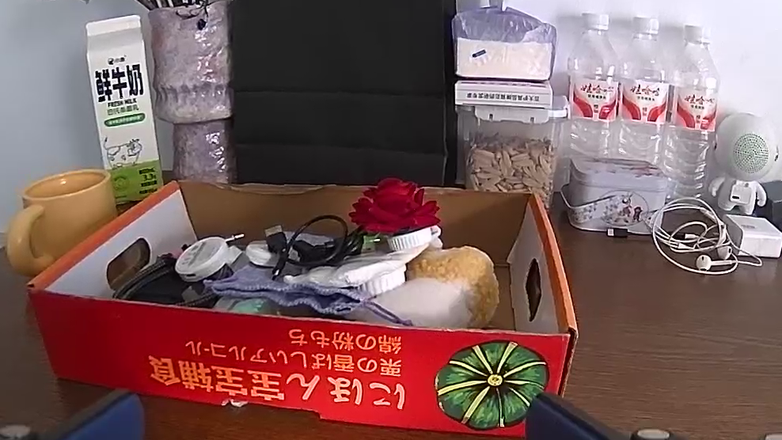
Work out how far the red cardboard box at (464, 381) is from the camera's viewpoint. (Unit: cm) 29.7 centimetres or so.
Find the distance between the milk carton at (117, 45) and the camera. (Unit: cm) 64.5 centimetres from the camera.
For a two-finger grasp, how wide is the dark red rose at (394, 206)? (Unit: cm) I'd estimate 5.1 centimetres.
